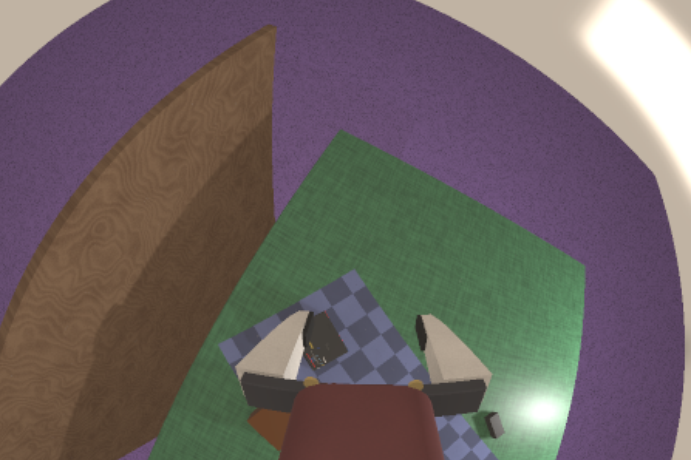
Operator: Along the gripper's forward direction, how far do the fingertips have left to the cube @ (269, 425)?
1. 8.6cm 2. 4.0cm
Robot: 1
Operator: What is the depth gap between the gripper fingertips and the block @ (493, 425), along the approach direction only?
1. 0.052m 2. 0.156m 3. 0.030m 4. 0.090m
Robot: 2
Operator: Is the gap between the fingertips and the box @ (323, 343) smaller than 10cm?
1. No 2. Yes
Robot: 1
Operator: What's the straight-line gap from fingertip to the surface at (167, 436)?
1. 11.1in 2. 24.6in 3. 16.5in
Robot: 3
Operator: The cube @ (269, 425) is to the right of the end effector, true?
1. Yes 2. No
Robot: 2
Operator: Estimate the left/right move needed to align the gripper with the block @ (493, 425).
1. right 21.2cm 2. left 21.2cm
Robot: 1
